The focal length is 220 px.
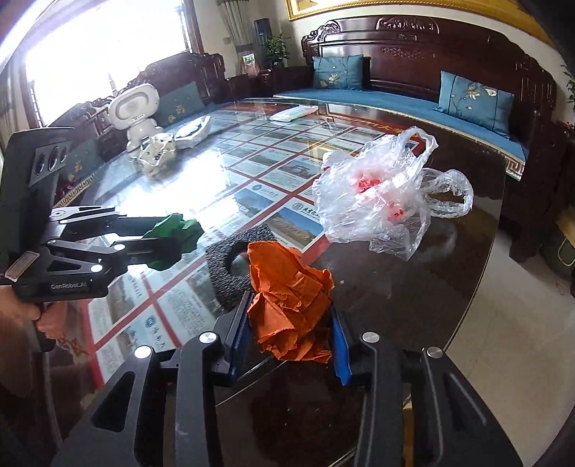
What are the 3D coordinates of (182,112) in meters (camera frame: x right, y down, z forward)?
(-0.954, -1.113, 1.645)

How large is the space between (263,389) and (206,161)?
43.1 cm

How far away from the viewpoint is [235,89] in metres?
1.481

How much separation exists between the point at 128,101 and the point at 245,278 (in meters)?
1.063

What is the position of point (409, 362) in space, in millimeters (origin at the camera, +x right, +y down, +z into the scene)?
(46, 47, 63)

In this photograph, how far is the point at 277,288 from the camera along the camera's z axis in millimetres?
100

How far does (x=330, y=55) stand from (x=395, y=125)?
1623mm

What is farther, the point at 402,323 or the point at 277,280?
the point at 402,323

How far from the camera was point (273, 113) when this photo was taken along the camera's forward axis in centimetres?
67.7

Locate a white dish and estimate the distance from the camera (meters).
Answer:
[192, 133], 0.549 meters

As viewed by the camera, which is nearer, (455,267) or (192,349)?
(192,349)

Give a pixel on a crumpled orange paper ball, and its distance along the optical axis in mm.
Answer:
(291,298), 97 mm

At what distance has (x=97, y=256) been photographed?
99 millimetres

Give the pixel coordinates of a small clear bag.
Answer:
(158,151)

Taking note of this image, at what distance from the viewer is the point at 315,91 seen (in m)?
1.457

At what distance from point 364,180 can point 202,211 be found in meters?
0.214

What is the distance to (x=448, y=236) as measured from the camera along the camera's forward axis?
19.5cm

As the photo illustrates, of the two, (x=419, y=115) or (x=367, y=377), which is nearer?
(x=367, y=377)

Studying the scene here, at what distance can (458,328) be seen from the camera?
0.126m

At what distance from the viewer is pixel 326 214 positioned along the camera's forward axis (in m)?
0.190
